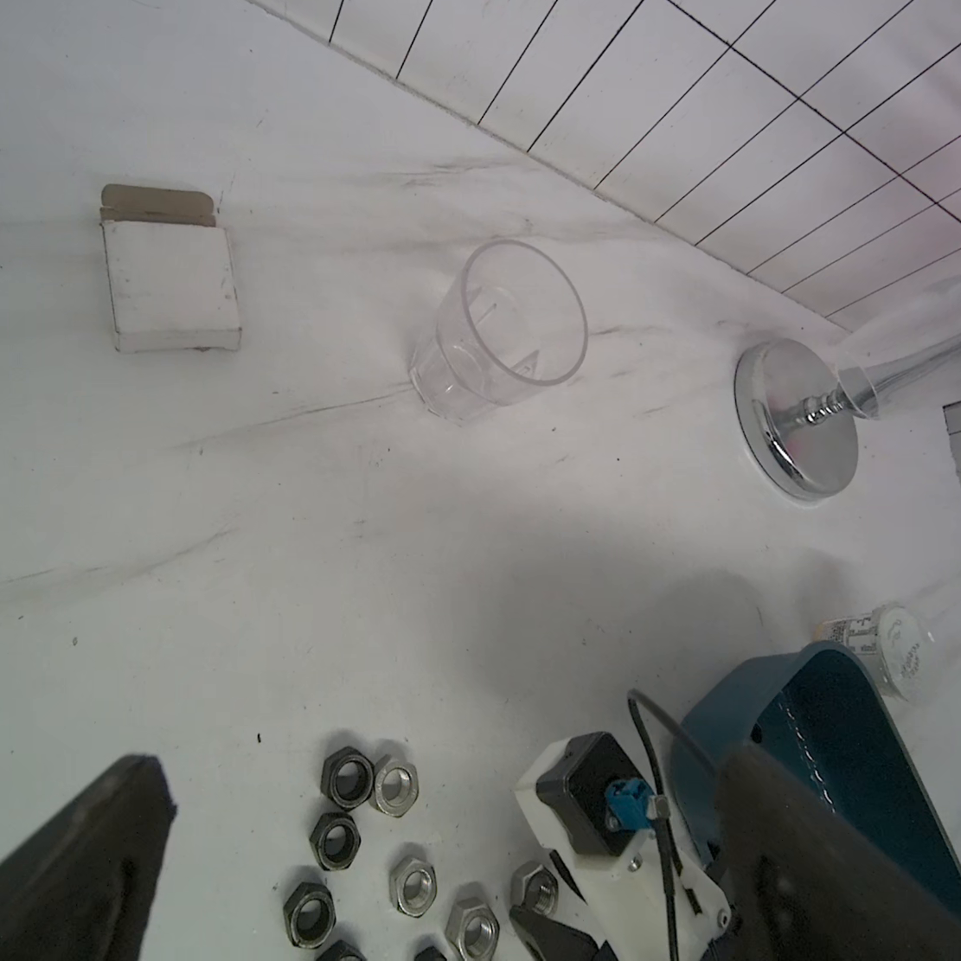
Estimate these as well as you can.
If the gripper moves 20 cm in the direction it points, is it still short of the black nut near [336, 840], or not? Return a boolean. false
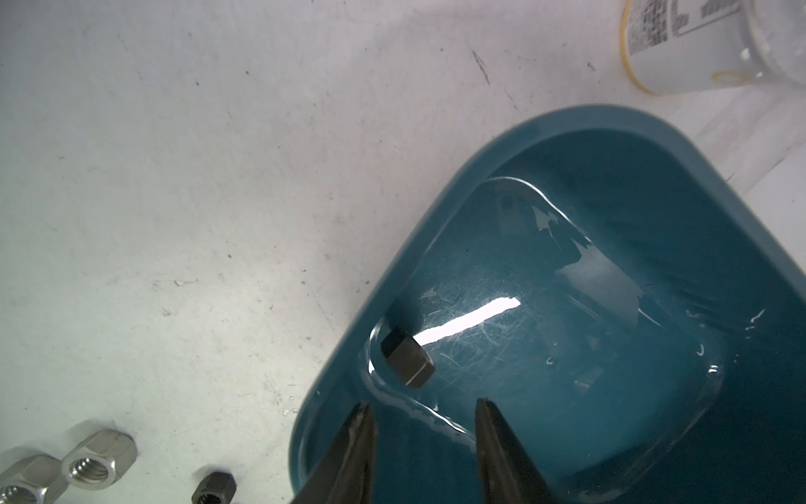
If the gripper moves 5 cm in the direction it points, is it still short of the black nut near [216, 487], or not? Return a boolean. false
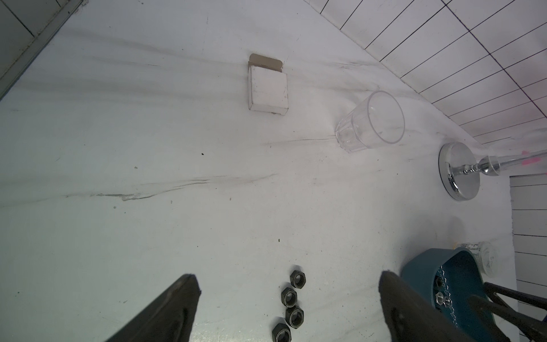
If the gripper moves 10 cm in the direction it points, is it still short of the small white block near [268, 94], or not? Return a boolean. true
